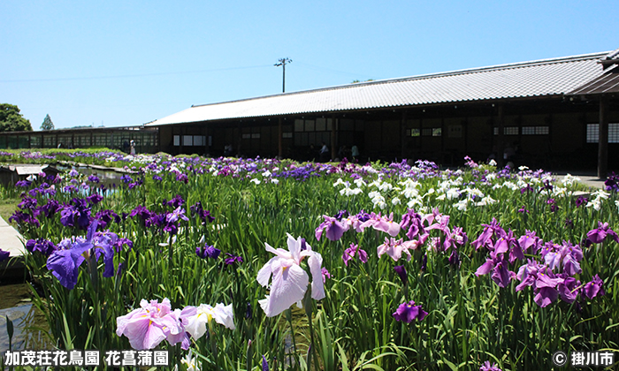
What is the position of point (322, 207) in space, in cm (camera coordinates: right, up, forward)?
(14, -24, 476)

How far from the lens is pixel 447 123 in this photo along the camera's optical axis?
1983cm

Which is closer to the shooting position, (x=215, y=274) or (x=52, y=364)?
(x=52, y=364)

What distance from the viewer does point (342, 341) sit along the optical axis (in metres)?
2.16

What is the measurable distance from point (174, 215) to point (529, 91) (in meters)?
12.7

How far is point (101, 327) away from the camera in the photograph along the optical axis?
1.69 metres

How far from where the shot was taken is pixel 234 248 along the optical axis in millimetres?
3383

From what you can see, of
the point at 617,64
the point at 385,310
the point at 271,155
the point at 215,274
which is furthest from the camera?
the point at 271,155

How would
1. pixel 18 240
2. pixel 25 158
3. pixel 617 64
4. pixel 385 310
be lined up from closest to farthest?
pixel 385 310 < pixel 18 240 < pixel 617 64 < pixel 25 158

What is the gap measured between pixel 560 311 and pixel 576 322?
210mm

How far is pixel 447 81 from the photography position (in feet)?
60.0

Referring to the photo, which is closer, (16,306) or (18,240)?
(16,306)

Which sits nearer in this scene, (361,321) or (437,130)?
(361,321)

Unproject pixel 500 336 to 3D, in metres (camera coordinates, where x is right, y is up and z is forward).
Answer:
(0.80, -0.63, 1.80)

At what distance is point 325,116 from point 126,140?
75.6 feet

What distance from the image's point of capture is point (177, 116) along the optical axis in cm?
3219

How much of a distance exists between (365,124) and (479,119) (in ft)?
19.9

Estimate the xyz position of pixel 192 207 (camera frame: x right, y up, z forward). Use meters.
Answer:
(-0.99, -0.18, 3.65)

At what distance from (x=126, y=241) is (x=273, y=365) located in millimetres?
1325

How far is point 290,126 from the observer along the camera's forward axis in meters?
25.1

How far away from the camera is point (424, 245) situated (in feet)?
7.84

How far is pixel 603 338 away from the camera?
2.07 m

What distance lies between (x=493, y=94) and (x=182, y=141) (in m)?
22.1
